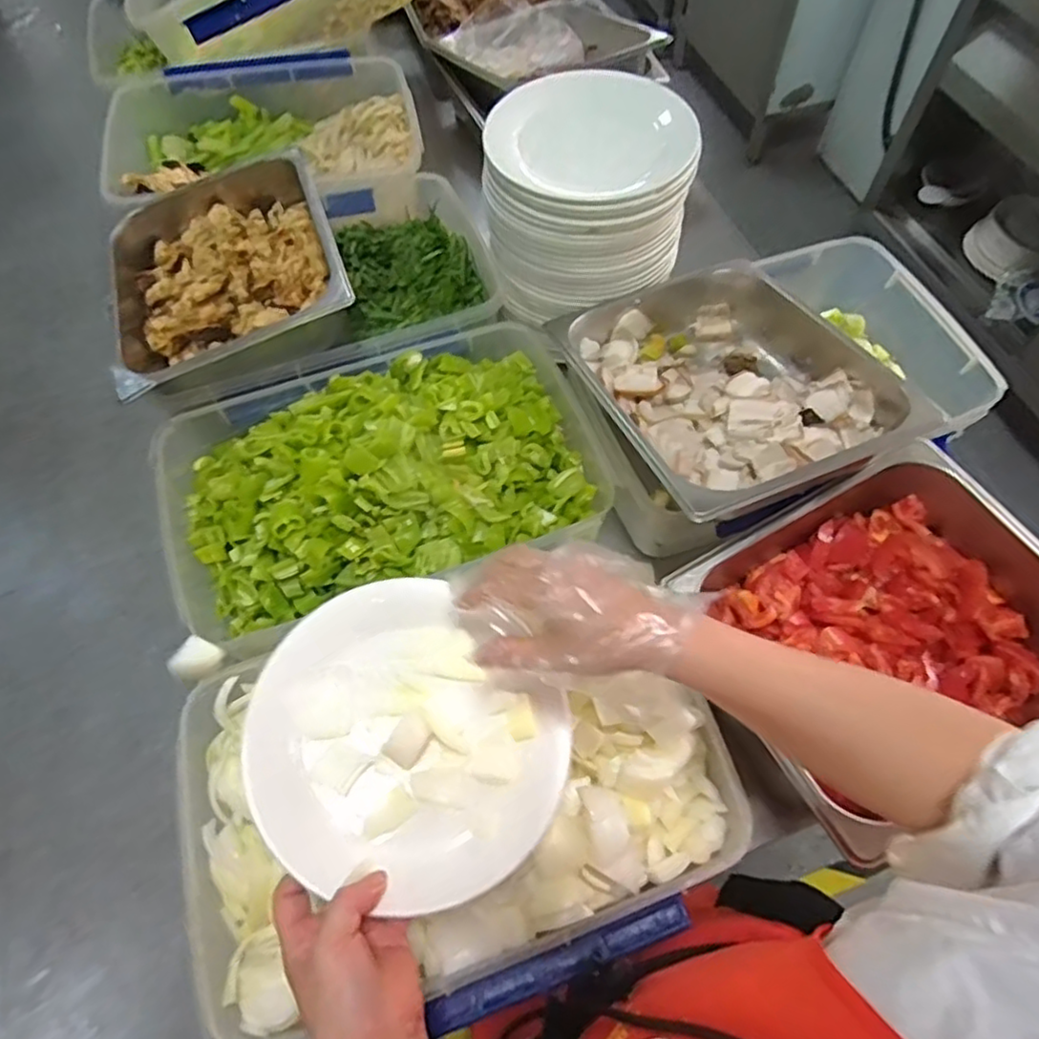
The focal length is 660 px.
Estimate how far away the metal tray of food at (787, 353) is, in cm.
72.8
